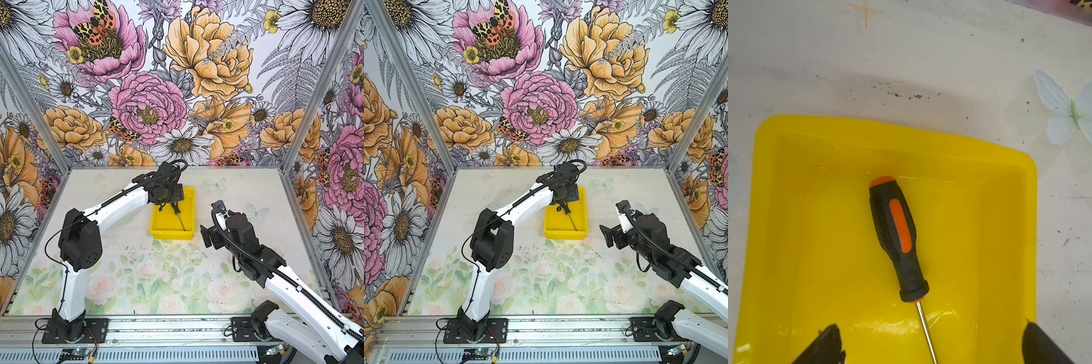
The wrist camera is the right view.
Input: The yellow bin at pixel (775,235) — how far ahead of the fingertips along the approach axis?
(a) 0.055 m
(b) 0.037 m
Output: a
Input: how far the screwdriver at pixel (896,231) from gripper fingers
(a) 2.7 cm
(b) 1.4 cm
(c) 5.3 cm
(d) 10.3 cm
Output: d
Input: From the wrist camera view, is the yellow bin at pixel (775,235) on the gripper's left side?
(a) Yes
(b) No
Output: a
